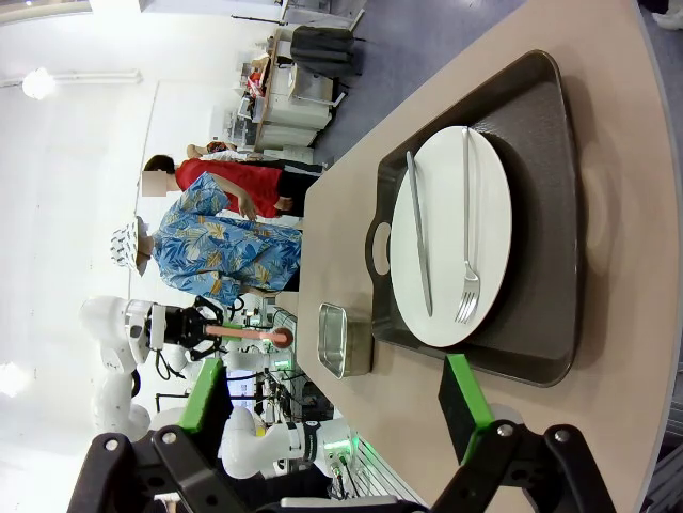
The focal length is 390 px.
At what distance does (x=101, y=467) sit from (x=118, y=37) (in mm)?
5335

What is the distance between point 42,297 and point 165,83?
3150 mm

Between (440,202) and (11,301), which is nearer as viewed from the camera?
(440,202)

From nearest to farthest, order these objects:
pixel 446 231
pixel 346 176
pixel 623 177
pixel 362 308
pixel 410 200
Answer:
pixel 623 177, pixel 446 231, pixel 410 200, pixel 362 308, pixel 346 176

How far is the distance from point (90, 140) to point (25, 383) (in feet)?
10.707

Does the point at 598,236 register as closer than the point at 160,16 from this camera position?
Yes

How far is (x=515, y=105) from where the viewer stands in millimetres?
347

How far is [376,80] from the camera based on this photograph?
308.1cm

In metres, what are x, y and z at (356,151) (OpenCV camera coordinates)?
(0.028, -0.243, 0.826)

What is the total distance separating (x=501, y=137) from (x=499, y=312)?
0.183m

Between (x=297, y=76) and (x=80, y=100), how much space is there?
2928 mm

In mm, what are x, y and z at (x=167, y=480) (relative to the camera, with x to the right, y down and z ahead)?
(-48, 60, 86)

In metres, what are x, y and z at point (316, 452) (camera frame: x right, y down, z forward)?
(-0.083, 0.574, 1.061)

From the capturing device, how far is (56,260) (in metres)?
3.838

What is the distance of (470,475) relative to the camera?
0.254 ft

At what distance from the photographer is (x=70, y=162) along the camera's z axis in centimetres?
388.5

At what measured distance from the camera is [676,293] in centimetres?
18.7

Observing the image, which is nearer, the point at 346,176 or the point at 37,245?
the point at 346,176

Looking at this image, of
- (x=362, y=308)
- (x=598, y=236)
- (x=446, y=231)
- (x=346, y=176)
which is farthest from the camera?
(x=346, y=176)

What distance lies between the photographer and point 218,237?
1.741 metres

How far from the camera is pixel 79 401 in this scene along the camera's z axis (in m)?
3.886

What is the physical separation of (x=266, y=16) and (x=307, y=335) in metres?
4.371

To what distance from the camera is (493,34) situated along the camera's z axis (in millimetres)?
381
